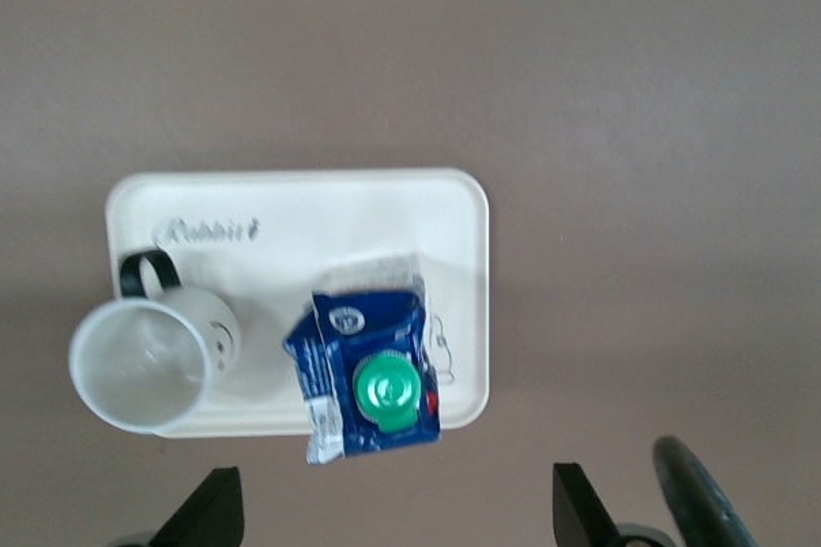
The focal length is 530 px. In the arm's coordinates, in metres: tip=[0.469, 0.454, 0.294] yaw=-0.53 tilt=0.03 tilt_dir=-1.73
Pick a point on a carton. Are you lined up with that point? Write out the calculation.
Carton: at (368, 377)
Going straight down, the gripper lands at: (405, 379)
Gap right in the image ≈ -0.018 m
Gap up in the image ≈ 0.001 m
Image right, in the arm's axes = (cos(yaw), sin(yaw)) = (cos(-0.53), sin(-0.53)) = (0.863, -0.506)
Image up, in the arm's axes = (-sin(yaw), cos(yaw)) = (0.506, 0.863)
Move = gap right × image right + gap up × image up = -0.018 × (0.863, -0.506) + 0.001 × (0.506, 0.863) = (-0.015, 0.010) m
New position = tip + move = (0.469, 0.454) + (-0.015, 0.010) = (0.454, 0.464) m
Distance to move = √((-0.015)² + 0.010²) = 0.018 m
Lined up (within 0.02 m)? 0.018 < 0.02, so yes
